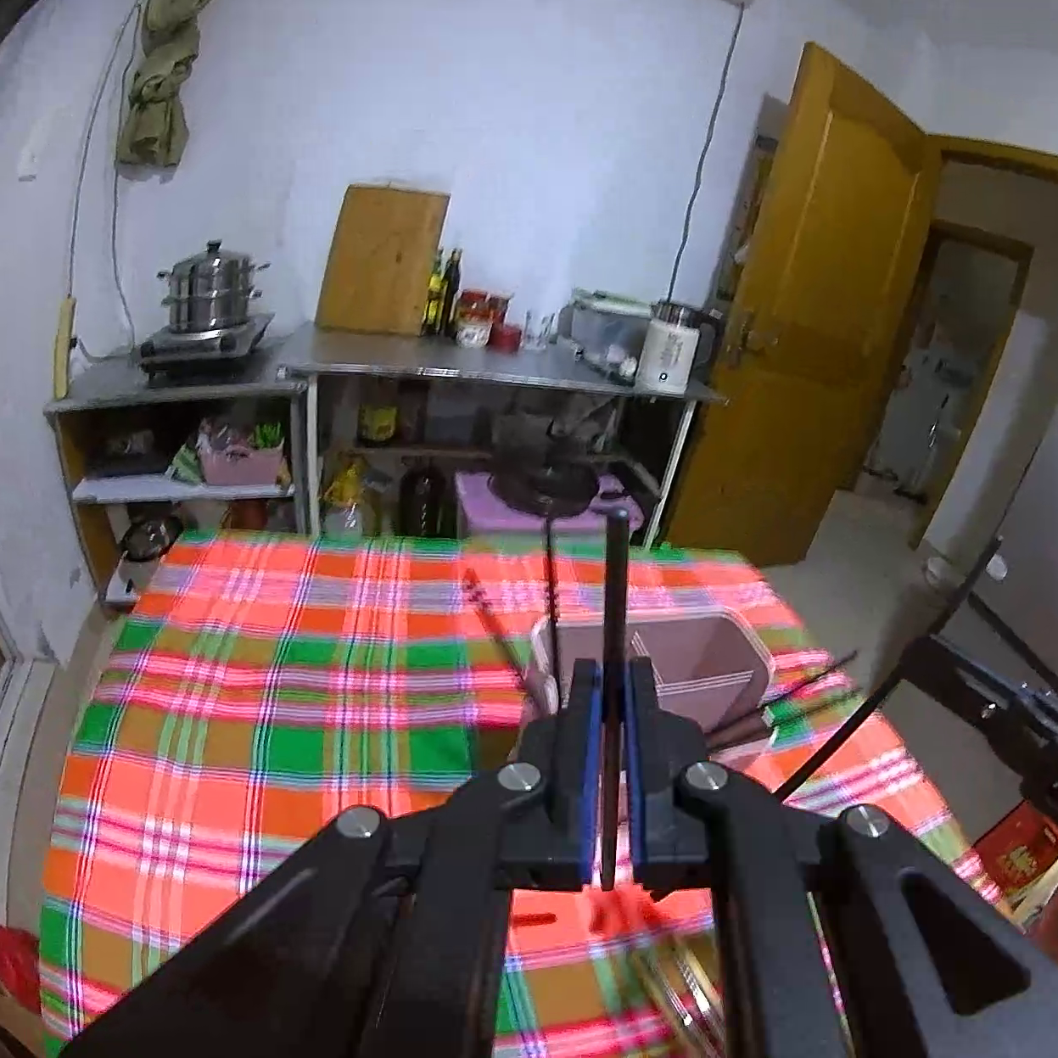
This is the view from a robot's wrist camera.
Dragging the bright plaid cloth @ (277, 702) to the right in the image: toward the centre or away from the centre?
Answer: Toward the centre
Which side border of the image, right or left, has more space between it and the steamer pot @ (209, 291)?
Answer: Right
